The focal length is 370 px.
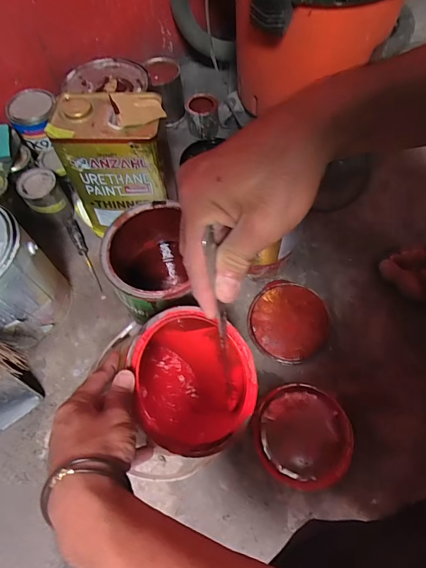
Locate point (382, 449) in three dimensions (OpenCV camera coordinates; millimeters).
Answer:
(261, 255, 571)

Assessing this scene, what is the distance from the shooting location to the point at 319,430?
0.576 m

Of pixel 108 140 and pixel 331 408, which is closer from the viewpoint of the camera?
pixel 108 140

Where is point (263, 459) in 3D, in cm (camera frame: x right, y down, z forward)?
(7.8, 26.8, 56.4)

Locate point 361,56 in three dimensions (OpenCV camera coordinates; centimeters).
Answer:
(27.1, -41.4, 67.4)

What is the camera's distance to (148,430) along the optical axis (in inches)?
14.29

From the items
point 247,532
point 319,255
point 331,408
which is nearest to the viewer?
point 247,532

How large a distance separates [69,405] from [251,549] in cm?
36.7

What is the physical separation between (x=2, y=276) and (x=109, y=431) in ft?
1.007

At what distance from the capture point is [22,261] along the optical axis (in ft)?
1.696

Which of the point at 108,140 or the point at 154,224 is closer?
the point at 108,140

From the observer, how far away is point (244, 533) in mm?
518

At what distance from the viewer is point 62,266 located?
2.310 ft

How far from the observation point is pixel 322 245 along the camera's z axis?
2.404 feet

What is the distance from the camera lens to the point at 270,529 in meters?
0.519

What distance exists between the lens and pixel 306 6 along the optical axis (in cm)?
54.9

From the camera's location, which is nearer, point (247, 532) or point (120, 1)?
point (247, 532)

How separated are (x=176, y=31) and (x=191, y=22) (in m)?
0.054

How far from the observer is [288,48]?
631mm

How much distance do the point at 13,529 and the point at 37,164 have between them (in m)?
0.619

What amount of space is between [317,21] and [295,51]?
7.1 cm

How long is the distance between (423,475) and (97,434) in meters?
0.503

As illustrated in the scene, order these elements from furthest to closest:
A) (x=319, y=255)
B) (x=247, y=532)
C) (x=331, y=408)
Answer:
1. (x=319, y=255)
2. (x=331, y=408)
3. (x=247, y=532)
